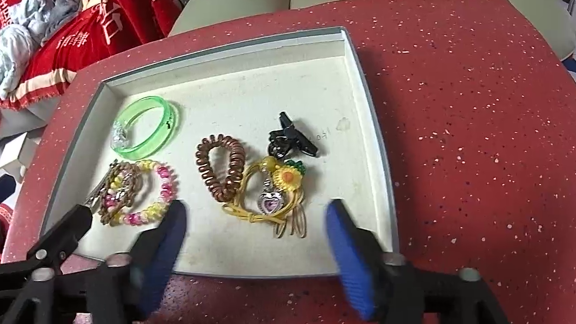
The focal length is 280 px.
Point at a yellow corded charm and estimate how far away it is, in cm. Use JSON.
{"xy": [283, 178], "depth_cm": 18.4}
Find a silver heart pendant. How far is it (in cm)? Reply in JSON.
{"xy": [271, 203], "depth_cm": 19.0}
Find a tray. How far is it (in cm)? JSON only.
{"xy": [233, 89], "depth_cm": 27.5}
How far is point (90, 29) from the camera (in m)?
0.812
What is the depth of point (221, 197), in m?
0.193
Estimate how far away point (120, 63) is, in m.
0.401
